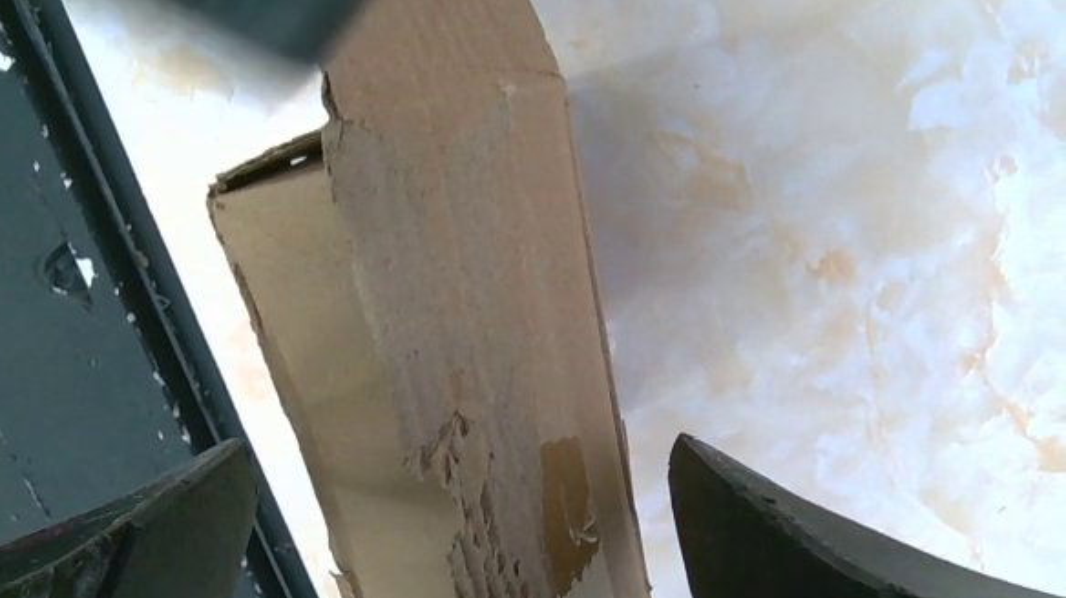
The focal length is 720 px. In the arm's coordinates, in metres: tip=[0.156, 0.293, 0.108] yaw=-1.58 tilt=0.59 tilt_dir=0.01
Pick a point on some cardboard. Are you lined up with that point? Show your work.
Cardboard: pixel (406, 247)
Where the gripper would land: (463, 451)
Offset right in the picture ≈ -0.006 m
Offset up in the picture ≈ 0.049 m
Picture right, in the arm's axes = (cos(yaw), sin(yaw)) = (cos(-1.58), sin(-1.58)) = (-0.009, -1.000)
Picture up, in the arm's axes = (-sin(yaw), cos(yaw)) = (1.000, -0.009)
Move = offset right × picture right + offset up × picture up = -0.006 × (-0.009, -1.000) + 0.049 × (1.000, -0.009) = (0.049, 0.006) m
Target = tip + move = (0.156, 0.293) + (0.049, 0.006) = (0.205, 0.299) m
Distance to move = √(0.049² + 0.006²) = 0.049 m
Lined up (within 0.02 m)? 0.049 ≥ 0.02, so no
